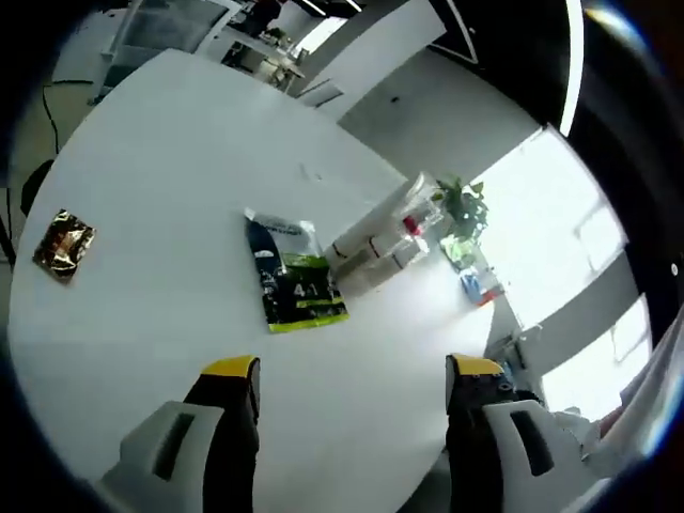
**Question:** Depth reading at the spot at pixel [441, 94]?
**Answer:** The depth is 2.314 meters.

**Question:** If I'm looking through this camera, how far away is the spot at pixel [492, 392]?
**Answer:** It's 0.064 meters away.

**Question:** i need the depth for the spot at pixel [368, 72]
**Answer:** 2.039 meters from the camera.

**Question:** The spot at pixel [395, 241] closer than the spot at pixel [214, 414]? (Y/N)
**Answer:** N

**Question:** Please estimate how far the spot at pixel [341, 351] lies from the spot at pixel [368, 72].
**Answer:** That's roughly 2.931 meters.

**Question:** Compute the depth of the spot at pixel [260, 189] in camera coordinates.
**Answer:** 0.312 meters, roughly.

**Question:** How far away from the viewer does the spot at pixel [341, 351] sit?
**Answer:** Estimated at 0.256 meters.

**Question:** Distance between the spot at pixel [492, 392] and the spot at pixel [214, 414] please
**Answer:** roughly 0.104 meters

